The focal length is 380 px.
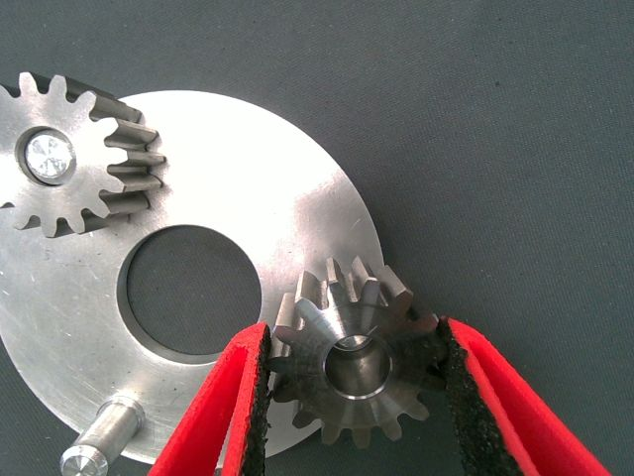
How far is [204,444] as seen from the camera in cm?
6.9

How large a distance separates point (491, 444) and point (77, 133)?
114mm

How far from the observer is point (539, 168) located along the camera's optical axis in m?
0.13

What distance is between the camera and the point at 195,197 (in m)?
0.12

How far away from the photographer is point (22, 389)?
141 mm

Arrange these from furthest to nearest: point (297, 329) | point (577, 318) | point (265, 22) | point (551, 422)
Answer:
1. point (577, 318)
2. point (265, 22)
3. point (297, 329)
4. point (551, 422)

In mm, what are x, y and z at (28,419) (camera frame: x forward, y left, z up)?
(143, 111, -66)

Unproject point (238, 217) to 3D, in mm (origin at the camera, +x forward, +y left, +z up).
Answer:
(127, 27, 9)

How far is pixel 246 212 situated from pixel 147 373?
0.07 m

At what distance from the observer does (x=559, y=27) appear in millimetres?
126

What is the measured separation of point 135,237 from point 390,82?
0.10 metres

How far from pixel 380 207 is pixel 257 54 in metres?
0.07

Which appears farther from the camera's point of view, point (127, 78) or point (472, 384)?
point (127, 78)

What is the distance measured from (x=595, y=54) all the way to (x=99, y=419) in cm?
20.8

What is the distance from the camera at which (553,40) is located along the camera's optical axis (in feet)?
0.41

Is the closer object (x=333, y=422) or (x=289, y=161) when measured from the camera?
(x=333, y=422)

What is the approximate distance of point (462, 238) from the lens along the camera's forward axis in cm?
13.8

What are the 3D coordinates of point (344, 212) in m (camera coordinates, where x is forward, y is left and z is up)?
(0.128, -0.008, 0.011)

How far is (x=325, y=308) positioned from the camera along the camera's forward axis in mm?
86

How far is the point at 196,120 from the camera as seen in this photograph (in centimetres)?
12.0

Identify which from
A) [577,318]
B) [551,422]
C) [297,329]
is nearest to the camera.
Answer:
[551,422]

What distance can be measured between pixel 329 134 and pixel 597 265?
0.365 feet

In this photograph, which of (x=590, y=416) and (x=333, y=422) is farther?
(x=590, y=416)
